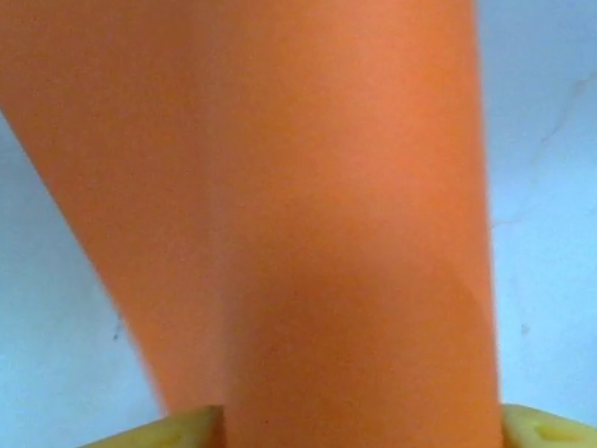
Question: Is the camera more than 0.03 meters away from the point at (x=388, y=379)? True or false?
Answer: True.

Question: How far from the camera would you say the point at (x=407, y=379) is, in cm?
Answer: Around 6.6 centimeters.

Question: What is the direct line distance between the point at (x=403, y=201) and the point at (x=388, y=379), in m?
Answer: About 0.020 meters.

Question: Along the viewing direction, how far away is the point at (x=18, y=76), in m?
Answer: 0.126 meters or so.

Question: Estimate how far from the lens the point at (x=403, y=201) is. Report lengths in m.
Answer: 0.065 meters or so.

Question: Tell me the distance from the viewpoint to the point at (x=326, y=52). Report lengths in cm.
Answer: The point at (x=326, y=52) sits about 6.2 centimeters away.

